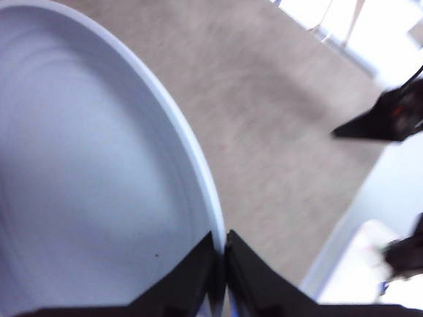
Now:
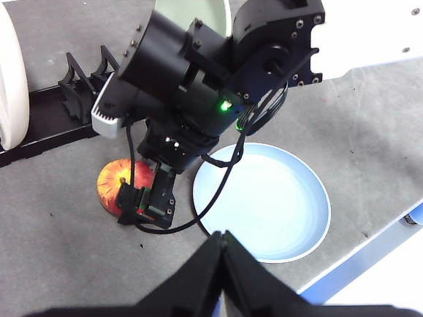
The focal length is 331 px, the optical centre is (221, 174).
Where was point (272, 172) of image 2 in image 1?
hidden
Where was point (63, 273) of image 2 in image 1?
out of view
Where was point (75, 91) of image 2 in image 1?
out of view
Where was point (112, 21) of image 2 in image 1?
out of view
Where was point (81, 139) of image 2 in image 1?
out of view
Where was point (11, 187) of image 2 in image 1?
out of view
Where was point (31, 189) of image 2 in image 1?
out of view
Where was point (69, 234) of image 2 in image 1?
out of view
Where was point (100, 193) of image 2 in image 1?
out of view
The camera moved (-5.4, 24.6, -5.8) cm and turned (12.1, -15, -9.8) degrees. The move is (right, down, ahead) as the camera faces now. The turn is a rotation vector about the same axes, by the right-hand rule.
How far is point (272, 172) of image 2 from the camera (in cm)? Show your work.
Match in image 1: hidden, so can't triangulate
Depth by eye ≈ 52.0 cm
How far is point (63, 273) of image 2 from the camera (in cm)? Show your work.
Match in image 1: out of view, so can't triangulate
Depth by eye ≈ 39.0 cm
